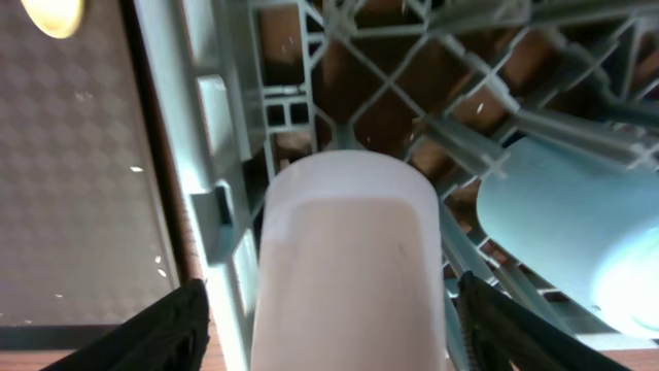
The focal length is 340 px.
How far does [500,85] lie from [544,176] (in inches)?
2.10

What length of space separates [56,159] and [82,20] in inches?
3.61

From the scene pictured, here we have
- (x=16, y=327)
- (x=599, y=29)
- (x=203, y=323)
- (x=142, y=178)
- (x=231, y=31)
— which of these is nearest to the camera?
(x=203, y=323)

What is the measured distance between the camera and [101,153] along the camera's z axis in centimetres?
21.6

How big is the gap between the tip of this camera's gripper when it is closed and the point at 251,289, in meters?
0.066

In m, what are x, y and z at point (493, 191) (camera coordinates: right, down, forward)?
(0.092, 0.004, 0.183)

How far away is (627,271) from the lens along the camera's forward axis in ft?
0.381

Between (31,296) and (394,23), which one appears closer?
(394,23)

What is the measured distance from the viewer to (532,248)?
15.4 cm

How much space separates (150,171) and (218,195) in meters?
0.110

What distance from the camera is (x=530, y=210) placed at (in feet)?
0.510

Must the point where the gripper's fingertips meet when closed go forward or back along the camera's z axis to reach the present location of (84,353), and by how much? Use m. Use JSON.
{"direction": "back", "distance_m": 0.038}

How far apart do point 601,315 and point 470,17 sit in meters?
0.145

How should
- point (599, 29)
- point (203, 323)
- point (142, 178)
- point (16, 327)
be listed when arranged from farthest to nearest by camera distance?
point (16, 327) > point (142, 178) > point (599, 29) > point (203, 323)

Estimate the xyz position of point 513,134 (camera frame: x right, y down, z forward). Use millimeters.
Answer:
(109, -29, 194)

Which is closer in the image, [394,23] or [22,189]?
[394,23]

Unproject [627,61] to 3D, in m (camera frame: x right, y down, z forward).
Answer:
(0.161, -0.066, 0.177)

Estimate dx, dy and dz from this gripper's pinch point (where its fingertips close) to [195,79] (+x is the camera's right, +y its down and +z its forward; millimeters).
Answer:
(-44, -70, 17)

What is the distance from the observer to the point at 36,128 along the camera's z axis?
210mm

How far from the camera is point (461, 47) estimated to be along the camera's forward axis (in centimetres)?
17.8

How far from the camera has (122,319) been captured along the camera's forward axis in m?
0.266

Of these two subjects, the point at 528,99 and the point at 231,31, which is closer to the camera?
the point at 231,31

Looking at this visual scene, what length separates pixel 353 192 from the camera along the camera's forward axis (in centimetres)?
10.1

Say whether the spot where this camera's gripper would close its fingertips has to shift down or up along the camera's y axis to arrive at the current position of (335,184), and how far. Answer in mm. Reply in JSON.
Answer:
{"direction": "up", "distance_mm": 34}

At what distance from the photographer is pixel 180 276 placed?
0.817ft

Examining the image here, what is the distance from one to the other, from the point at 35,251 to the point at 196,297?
0.784 feet

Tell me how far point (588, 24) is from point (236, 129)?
0.194 meters
